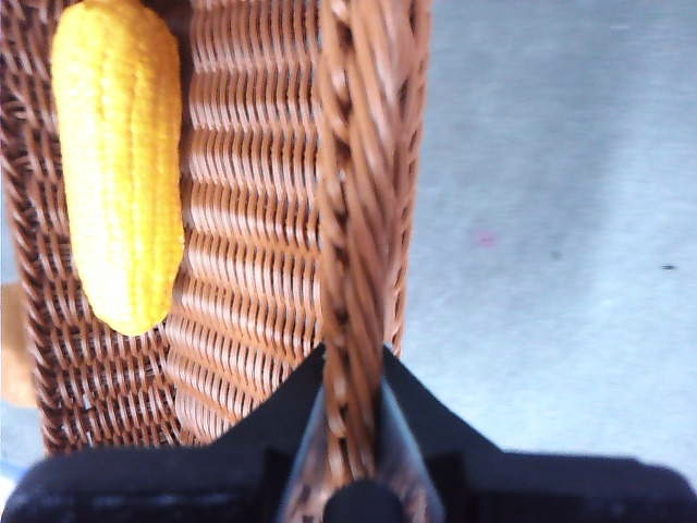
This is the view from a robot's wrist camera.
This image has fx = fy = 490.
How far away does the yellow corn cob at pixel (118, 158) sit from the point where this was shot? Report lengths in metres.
0.190 m
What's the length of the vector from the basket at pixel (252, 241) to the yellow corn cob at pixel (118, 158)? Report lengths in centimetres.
6.0 cm
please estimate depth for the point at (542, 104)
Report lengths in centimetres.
24.7 cm
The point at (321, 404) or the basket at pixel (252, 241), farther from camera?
the basket at pixel (252, 241)
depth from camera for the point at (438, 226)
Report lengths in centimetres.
27.7 cm
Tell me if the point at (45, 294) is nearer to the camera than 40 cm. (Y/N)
Y
